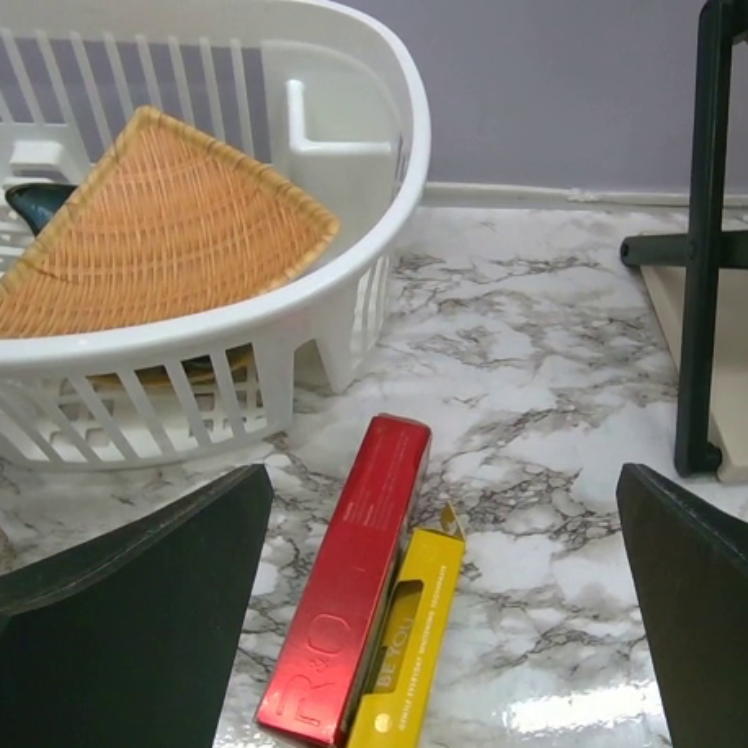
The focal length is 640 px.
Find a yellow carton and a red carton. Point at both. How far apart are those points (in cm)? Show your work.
Yellow carton: pixel (386, 727), depth ≈ 31.8 cm
Red carton: pixel (309, 698), depth ≈ 31.4 cm
Difference across the image ≈ 4.1 cm
Depth difference = 31.8 - 31.4 = 0.4 cm
Straight-line distance = sqrt(difference across the image^2 + depth difference^2) = sqrt(4.1^2 + 0.4^2) = 4.1 cm
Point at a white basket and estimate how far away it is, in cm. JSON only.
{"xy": [309, 85], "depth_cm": 50.1}
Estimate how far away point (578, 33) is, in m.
0.524
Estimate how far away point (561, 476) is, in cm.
45.6
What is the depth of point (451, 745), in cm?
35.2
